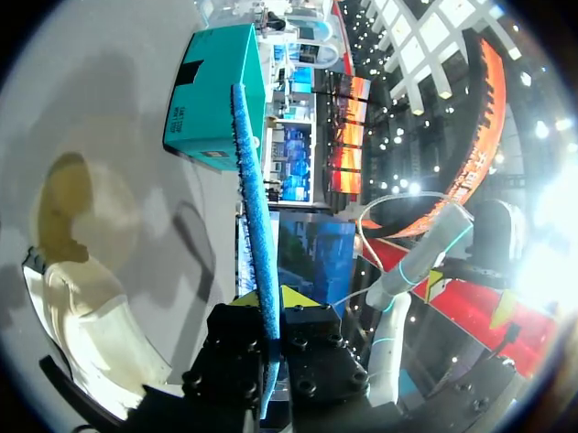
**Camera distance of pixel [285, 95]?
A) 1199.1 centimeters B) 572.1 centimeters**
B) 572.1 centimeters

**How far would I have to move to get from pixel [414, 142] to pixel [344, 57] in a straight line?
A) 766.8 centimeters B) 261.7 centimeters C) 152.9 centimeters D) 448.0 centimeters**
D) 448.0 centimeters

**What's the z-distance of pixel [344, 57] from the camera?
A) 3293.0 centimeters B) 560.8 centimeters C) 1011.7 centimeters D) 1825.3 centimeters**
B) 560.8 centimeters

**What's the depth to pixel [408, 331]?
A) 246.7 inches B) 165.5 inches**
B) 165.5 inches

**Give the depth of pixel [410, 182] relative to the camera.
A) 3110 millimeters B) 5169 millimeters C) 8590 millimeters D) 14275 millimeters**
B) 5169 millimeters

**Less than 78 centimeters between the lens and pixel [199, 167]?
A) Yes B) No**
A) Yes

